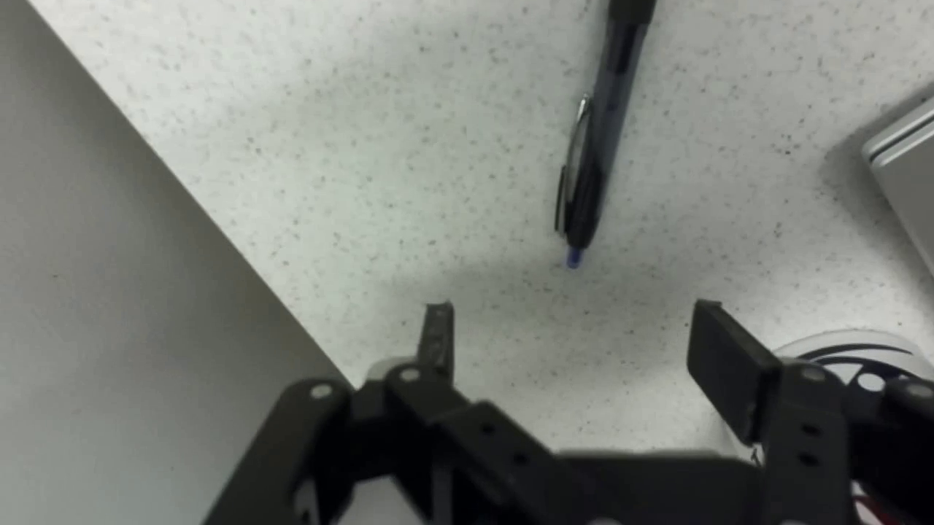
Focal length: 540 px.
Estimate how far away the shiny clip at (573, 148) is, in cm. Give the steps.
Real span ≈ 4.7 cm
Edge pixels: (557, 231), (584, 95)
Span in pixels = √((584 - 557)² + (231 - 95)²) = 139 px
Distance = focal length × real span / span in pixels = 540 × 4.7 / 139 = 18.3 cm
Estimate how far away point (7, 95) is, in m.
0.17
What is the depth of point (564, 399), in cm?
24.0
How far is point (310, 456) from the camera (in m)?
0.09
